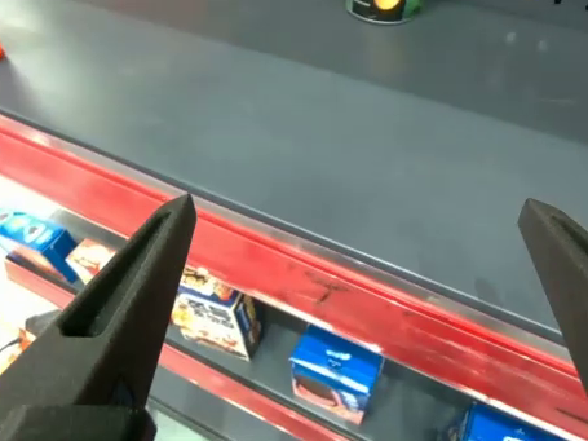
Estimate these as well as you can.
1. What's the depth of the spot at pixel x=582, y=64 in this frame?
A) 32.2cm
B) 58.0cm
A
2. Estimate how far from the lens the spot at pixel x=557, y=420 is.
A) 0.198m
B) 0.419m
A
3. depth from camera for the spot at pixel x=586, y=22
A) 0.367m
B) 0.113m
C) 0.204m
A
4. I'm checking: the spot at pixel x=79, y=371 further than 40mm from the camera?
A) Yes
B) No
A
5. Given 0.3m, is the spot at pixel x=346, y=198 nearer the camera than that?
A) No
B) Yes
B
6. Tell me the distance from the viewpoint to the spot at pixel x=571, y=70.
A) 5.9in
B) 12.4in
B
